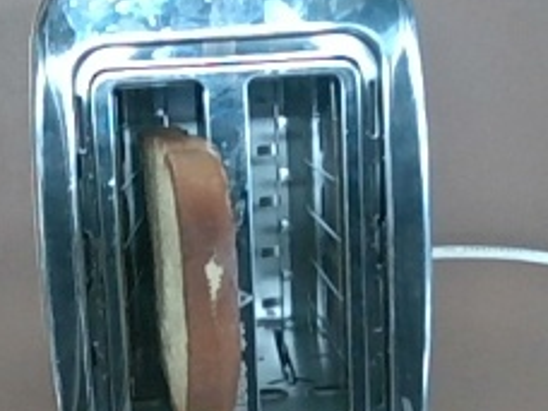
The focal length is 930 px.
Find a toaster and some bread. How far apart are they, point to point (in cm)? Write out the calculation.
Toaster: at (231, 241), depth ≈ 31.3 cm
Bread: at (198, 280), depth ≈ 31.0 cm
Gap in the image plane ≈ 1.7 cm
Depth gap = 31.3 - 31.0 = 0.3 cm
Total distance = sqrt(gap in the image plane^2 + depth gap^2) = sqrt(1.7^2 + 0.3^2) = 1.7 cm
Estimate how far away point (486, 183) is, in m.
0.543
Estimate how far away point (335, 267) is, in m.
0.404
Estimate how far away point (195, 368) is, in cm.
31.8
